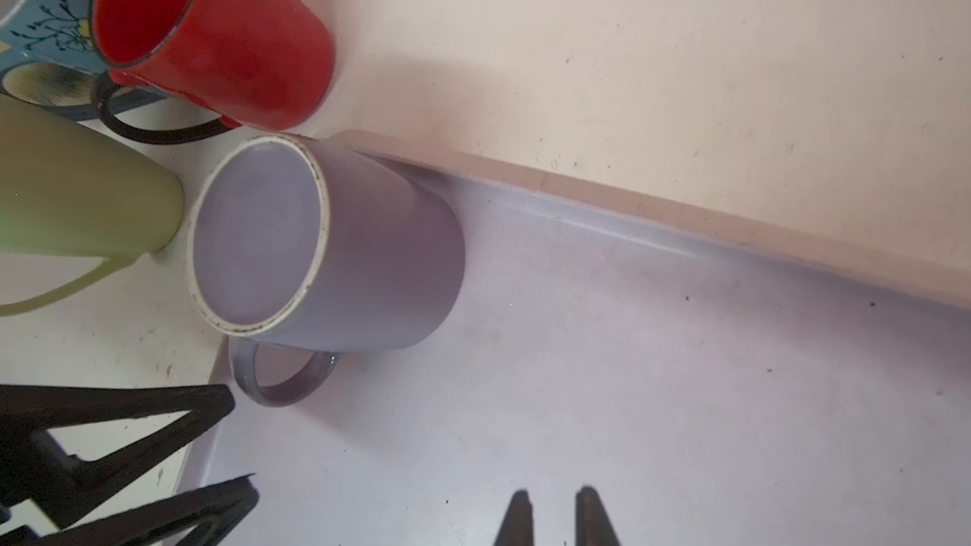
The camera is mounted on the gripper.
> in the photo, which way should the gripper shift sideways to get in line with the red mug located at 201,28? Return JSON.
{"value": "left"}
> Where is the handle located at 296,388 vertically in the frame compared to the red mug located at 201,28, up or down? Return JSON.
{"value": "down"}
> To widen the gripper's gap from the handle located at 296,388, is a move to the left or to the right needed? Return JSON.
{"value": "right"}
